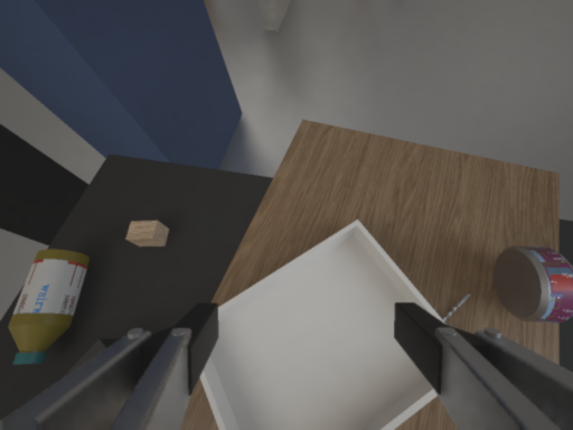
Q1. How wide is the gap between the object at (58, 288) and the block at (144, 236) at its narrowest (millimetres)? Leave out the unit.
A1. 70

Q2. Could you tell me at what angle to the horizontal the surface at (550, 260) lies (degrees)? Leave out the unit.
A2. 22

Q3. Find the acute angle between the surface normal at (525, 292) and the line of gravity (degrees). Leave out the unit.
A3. 90

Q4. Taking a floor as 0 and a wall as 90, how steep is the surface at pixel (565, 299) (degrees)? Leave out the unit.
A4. 34

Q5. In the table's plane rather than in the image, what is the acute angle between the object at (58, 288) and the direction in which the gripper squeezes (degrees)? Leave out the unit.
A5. 87

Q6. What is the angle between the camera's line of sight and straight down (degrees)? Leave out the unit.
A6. 27

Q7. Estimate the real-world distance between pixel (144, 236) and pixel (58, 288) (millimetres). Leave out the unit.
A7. 128

